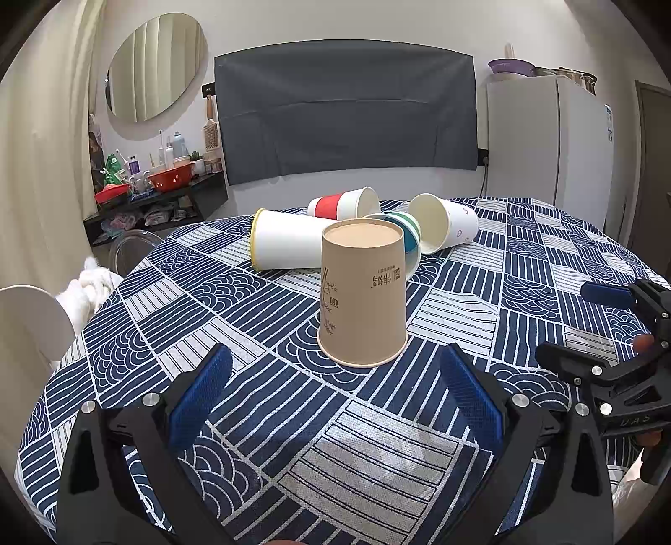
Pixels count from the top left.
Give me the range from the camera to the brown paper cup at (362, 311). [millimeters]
152
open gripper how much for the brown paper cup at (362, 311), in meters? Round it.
0.05
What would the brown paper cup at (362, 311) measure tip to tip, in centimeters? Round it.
10
